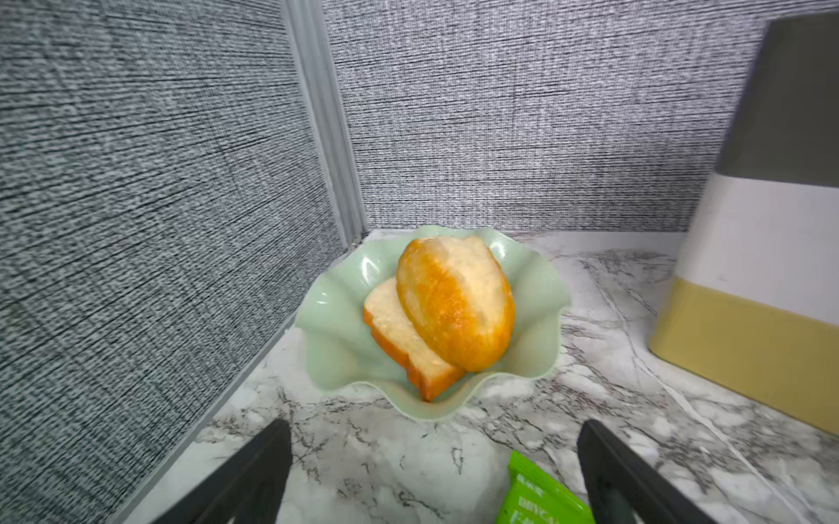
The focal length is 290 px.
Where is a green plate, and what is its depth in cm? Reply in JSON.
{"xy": [345, 357], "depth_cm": 22.1}
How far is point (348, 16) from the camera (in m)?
0.405
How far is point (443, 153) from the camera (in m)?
0.463
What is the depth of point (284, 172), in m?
0.393
